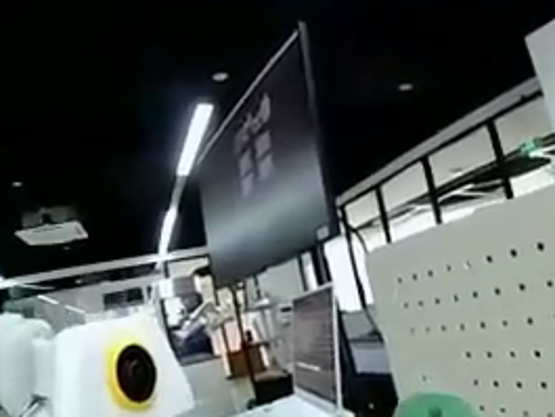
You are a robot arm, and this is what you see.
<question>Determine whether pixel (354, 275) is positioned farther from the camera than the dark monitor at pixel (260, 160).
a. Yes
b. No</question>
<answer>a.</answer>
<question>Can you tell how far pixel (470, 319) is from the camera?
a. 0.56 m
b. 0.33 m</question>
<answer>b.</answer>
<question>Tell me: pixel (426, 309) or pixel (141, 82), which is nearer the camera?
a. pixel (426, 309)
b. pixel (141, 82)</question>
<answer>a.</answer>
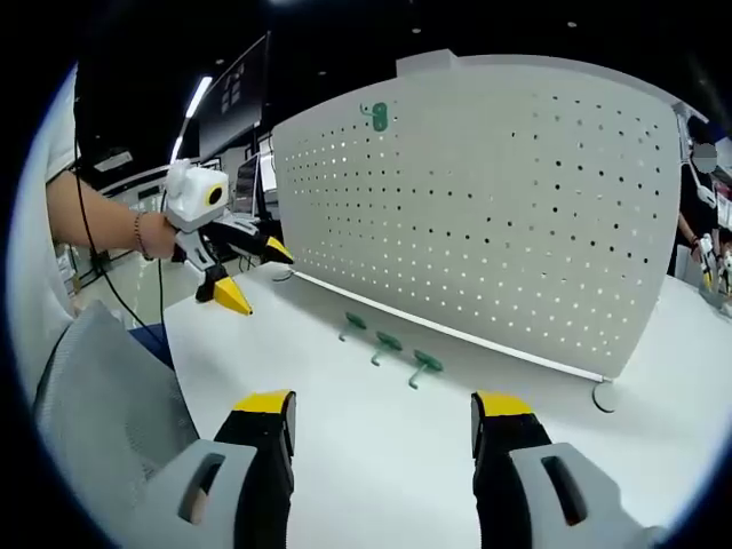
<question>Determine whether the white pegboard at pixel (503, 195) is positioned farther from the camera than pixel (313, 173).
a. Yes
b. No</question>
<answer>b.</answer>
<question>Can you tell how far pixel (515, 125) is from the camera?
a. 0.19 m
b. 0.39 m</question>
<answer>a.</answer>
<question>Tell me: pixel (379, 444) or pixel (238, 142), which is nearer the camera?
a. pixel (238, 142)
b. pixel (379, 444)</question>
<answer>b.</answer>
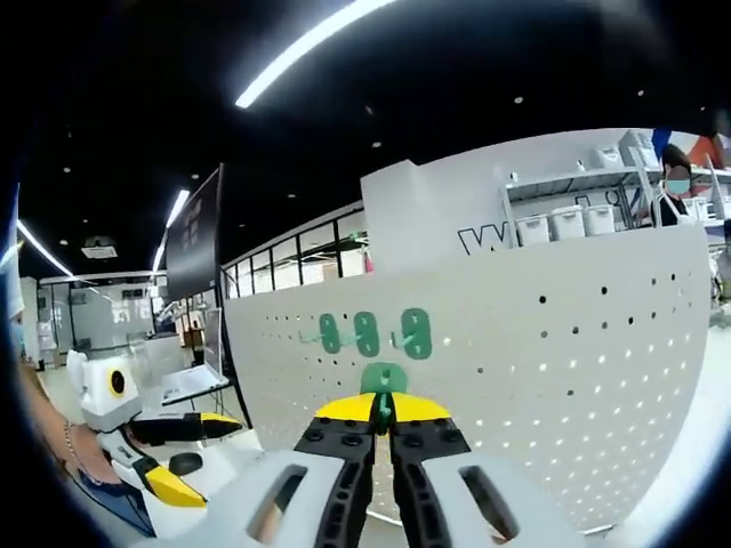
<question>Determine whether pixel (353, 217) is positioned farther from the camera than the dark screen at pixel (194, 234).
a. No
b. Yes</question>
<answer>b.</answer>
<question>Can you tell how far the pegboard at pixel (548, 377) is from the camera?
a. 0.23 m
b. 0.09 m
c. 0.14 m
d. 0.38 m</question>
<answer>c.</answer>
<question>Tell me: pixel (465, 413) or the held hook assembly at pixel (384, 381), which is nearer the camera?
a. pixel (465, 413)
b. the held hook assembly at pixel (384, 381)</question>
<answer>b.</answer>
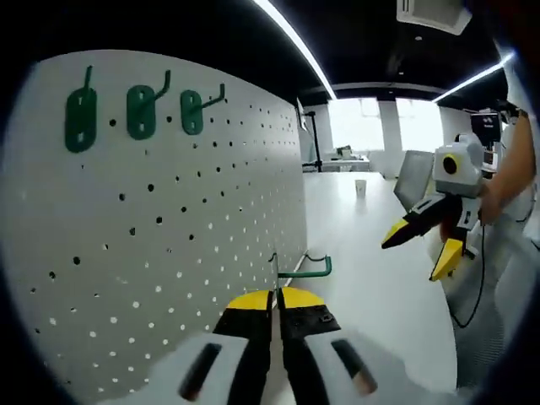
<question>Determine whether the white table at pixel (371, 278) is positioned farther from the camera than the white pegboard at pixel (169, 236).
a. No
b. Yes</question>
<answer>b.</answer>
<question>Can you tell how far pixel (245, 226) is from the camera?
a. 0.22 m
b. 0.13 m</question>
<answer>a.</answer>
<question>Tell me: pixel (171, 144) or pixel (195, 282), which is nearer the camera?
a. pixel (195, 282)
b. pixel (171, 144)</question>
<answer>b.</answer>
